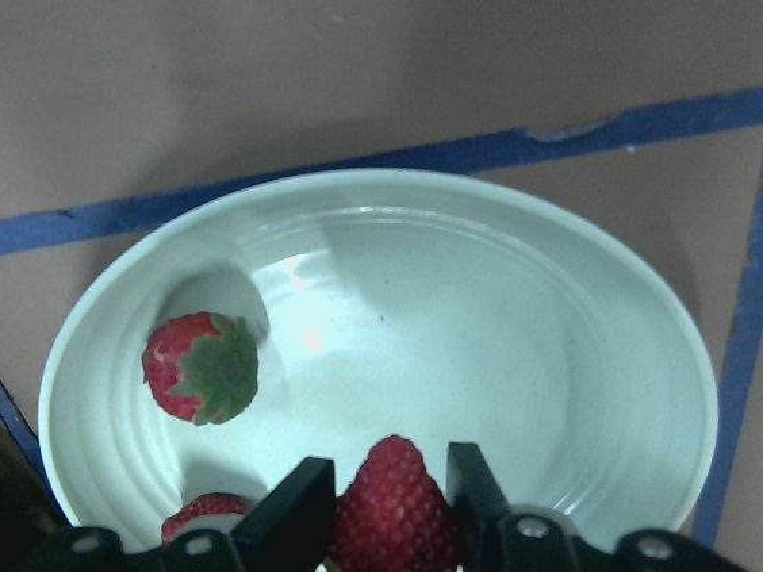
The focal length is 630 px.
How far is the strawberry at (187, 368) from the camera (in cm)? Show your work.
Actual span: about 3.0 cm
Edges: (144, 368), (256, 368)
Apparent span = 256 - 144 = 112 px
Distance from the camera = focal length * actual span / apparent span = 630 * 3.0 / 112 = 16.9 cm
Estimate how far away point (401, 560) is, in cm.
12.2
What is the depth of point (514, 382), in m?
0.19
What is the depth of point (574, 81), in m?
0.15
